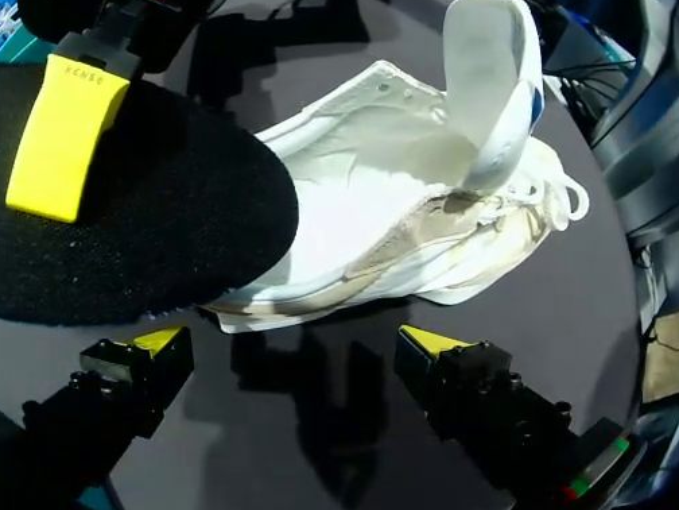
(1) Of the point at [400, 65] and the point at [460, 212], is the latter farther from the camera? (Y/N)
Solution: N
(2) Quick one: depth of the point at [431, 10]? Reply in plain English.
Solution: I'd estimate 0.295 m.
(3) How far away does the point at [480, 35] sit from the point where this was shot? Reply in plain English.
Solution: Around 0.066 m.
(4) What's the z-distance of the point at [264, 204] from the camera? Reply in plain English.
Solution: The camera is 0.093 m from the point at [264, 204].
(5) From this vantage point, how far off is the point at [317, 284]? Reply in plain English.
Solution: 0.108 m.
